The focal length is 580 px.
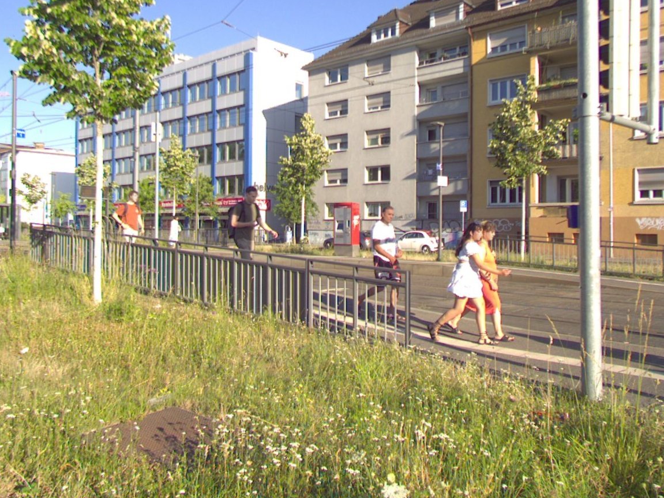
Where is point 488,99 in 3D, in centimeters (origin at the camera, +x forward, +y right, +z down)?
(3849, 1052, -977)

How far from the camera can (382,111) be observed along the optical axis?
4396cm

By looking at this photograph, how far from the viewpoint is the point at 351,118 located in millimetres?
45972

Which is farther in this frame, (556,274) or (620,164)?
(620,164)

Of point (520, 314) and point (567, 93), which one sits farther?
point (567, 93)

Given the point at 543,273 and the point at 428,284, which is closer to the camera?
the point at 428,284

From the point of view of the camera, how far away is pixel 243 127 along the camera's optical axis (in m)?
54.5

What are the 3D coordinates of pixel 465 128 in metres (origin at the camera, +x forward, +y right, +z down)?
(40.96, 9.56, -8.35)

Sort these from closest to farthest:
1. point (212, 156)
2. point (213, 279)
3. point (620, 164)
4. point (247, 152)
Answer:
point (213, 279) → point (620, 164) → point (247, 152) → point (212, 156)

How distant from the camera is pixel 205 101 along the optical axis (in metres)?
58.7

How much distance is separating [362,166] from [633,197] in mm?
20251

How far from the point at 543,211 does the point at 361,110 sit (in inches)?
686

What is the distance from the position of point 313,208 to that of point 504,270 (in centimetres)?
3915

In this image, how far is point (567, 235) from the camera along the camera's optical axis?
108 feet

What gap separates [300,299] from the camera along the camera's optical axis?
7.05 m

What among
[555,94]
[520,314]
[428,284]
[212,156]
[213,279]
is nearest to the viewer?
[213,279]

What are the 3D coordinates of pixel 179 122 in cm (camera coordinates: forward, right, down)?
(6195, -1669, -1344)

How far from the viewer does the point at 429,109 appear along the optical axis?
136 ft

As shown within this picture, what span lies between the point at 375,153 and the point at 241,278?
37.8 m

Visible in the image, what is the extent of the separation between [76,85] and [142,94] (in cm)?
93

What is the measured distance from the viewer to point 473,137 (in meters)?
39.2

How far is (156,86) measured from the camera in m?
7.94

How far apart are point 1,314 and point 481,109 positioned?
3563cm
